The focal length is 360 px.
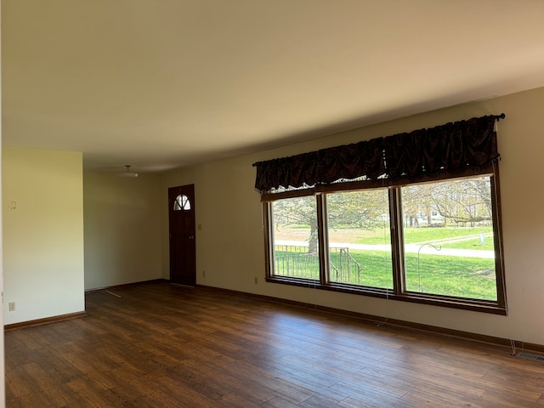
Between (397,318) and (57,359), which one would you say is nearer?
(57,359)

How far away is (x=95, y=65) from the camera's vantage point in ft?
8.29

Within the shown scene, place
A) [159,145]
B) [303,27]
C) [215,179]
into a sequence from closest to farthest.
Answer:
[303,27], [159,145], [215,179]

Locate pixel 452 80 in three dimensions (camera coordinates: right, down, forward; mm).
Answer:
(1537, -1052, 3061)

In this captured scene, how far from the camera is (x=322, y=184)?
5078 millimetres

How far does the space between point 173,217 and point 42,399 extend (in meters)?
5.30

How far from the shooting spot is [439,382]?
9.27ft

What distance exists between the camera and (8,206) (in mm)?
4793

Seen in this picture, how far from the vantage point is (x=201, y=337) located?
163 inches

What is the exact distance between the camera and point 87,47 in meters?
2.27

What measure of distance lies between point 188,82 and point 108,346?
2.95 meters

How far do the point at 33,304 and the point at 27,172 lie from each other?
6.00 ft

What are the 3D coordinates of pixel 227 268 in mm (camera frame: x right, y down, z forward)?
(-817, 1174, 6582)

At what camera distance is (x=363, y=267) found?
186 inches

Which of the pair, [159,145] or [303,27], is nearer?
[303,27]

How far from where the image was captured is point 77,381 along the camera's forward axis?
3.07 m

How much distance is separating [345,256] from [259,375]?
2.30 meters

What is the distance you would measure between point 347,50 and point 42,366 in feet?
12.7

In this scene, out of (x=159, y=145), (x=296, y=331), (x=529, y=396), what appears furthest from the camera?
(x=159, y=145)

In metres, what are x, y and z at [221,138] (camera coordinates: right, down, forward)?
(-0.69, -0.89, 4.93)

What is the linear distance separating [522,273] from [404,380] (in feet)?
5.36

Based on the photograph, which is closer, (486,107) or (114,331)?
(486,107)

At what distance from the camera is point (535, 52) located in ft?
8.48
